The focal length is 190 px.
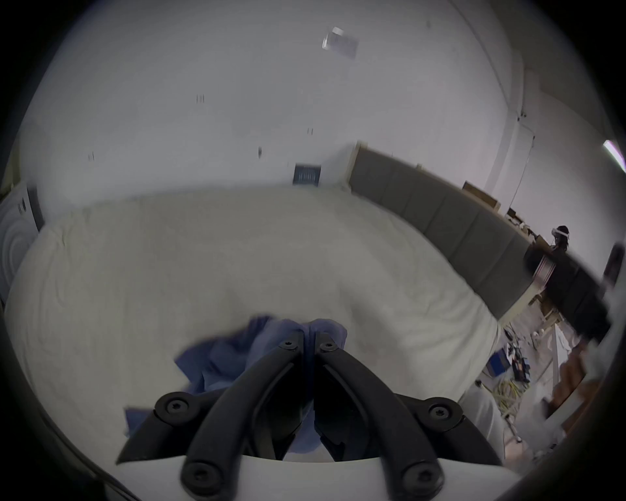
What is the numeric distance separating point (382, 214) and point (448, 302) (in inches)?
19.51

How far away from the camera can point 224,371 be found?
21.8 cm

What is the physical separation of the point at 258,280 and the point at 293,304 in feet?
0.31

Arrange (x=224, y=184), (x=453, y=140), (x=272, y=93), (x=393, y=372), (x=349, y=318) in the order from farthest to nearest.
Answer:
(x=453, y=140) → (x=224, y=184) → (x=272, y=93) → (x=349, y=318) → (x=393, y=372)

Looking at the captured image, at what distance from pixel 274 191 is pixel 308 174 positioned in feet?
1.28

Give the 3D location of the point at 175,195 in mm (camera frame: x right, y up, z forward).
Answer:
(-588, 239, 628)

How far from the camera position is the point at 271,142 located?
88.6 cm

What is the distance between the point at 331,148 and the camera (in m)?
1.06

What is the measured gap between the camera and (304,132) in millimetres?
926

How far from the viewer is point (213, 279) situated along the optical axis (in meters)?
0.36

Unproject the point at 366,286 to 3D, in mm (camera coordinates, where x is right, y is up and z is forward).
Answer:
(136, -89, 454)

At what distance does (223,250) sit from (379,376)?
0.45 m

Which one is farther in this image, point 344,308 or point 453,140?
point 453,140

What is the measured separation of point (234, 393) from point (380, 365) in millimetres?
336

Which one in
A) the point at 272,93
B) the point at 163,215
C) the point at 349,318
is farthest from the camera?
the point at 272,93

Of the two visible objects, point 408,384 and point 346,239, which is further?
point 346,239

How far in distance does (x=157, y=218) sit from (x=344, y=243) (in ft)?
2.11

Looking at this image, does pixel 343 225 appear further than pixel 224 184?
No

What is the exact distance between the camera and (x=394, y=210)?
0.84 metres

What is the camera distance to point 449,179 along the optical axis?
1.91 m

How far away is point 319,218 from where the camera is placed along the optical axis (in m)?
0.68

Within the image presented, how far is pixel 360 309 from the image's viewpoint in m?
0.39

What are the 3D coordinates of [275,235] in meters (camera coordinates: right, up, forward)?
(-0.110, 0.048, 0.539)
